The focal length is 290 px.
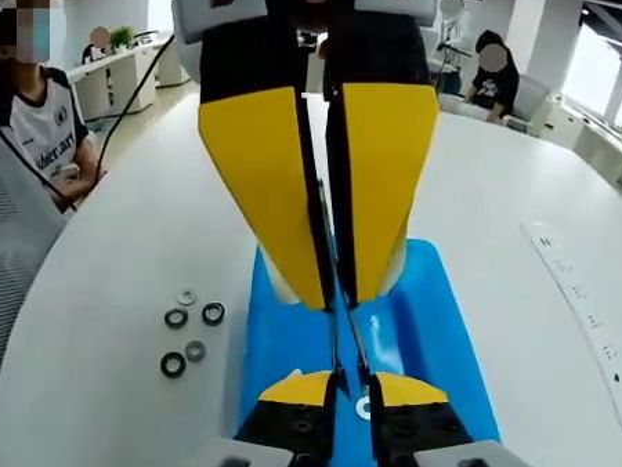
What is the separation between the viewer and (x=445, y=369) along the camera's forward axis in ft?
0.48

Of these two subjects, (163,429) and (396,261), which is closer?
(396,261)

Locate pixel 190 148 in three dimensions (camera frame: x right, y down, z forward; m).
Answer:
(-0.183, -0.125, 0.398)

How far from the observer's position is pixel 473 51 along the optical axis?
1.51 m

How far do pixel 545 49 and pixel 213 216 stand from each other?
4.38 m

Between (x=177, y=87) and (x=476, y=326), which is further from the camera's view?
(x=177, y=87)

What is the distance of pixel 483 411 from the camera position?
0.11 metres

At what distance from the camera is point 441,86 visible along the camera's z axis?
1.91 meters

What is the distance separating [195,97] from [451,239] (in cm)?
62.3

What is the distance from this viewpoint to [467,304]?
21.8 cm

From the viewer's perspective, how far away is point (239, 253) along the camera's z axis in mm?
250

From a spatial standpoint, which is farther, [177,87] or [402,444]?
[177,87]

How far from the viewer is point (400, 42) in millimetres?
55

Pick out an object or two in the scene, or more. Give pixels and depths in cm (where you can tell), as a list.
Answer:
- container floor (429, 321): 17.8 cm
- thin metal tweezers (335, 332)
- small washer (365, 405)

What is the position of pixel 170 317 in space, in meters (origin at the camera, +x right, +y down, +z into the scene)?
(-0.108, 0.061, 0.197)

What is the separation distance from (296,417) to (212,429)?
11.1 cm

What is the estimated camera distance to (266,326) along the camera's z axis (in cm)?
18.2

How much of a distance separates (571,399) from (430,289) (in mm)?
170
